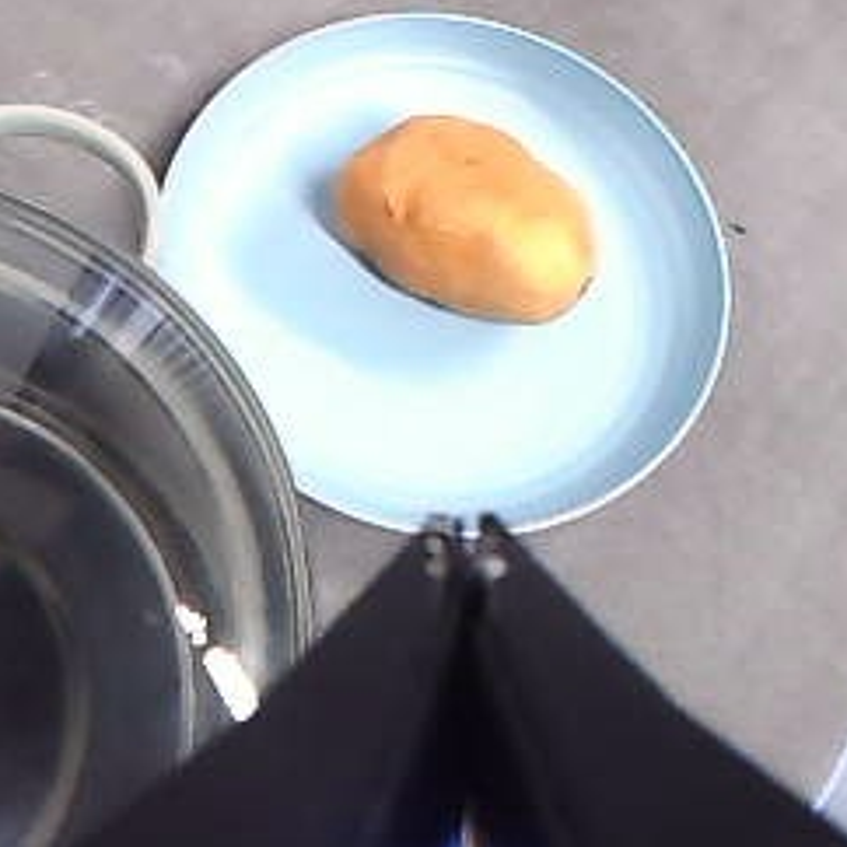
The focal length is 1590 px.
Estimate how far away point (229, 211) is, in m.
0.56
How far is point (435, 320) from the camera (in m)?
0.56
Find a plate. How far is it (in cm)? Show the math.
Location: (418, 411)
Opposite edges: (309, 35), (609, 500)
Size in pixels = √((609 − 309)² + (500 − 35)²) = 553 px
Actual size ≈ 19.9 cm
Distance from the camera = focal length × actual size ÷ size in pixels = 1590 × 19.9 ÷ 553 = 57.2 cm
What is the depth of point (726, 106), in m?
0.63
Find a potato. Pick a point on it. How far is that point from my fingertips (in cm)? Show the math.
Where the fingertips would meet: pixel (462, 567), depth ≈ 13.3 cm
Potato: pixel (449, 208), depth ≈ 51.9 cm
Ahead = object depth − fingertip depth = 51.9 − 13.3 = 38.6 cm
Right of the fingertips ≈ -0.5 cm
Down from the fingertips ≈ -4.0 cm
Straight-line distance = √(ahead² + right² + down²) = √(38.6² + (-0.5)² + (-4.0)²) = 38.8 cm
